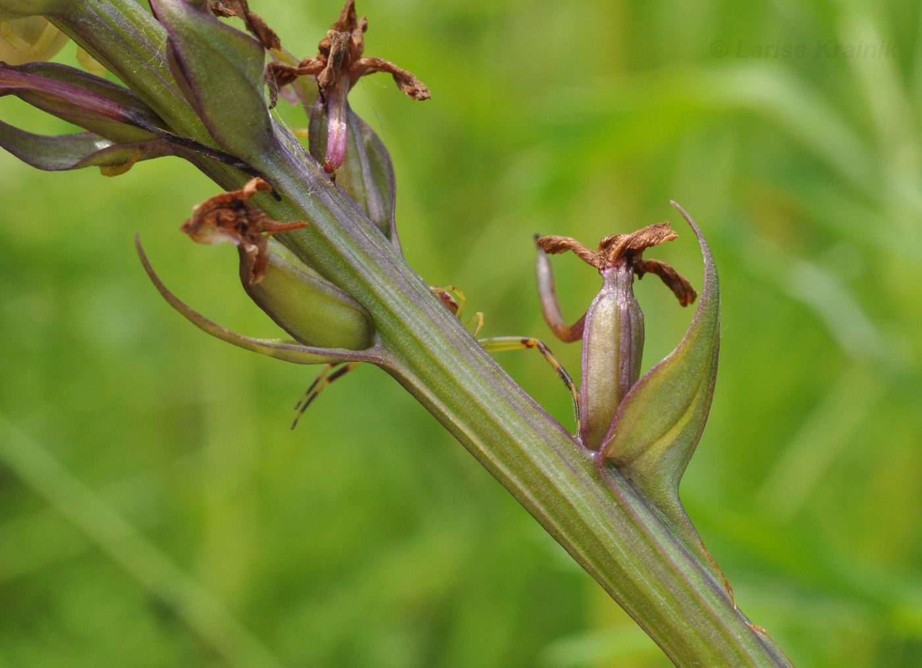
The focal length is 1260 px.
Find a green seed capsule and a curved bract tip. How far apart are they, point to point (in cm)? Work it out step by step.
Green seed capsule: at (307, 303), depth ≈ 6.1 cm
Curved bract tip: at (672, 412), depth ≈ 6.3 cm
Gap in the image plane ≈ 1.9 cm
Depth gap = 6.3 - 6.1 = 0.2 cm
Straight-line distance = √(gap in the image plane² + depth gap²) = √(1.9² + 0.2²) = 1.9 cm
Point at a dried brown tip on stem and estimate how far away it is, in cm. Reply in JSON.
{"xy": [629, 255], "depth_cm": 7.0}
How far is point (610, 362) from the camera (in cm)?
6.6
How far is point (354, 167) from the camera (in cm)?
6.7
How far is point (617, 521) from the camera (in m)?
0.063
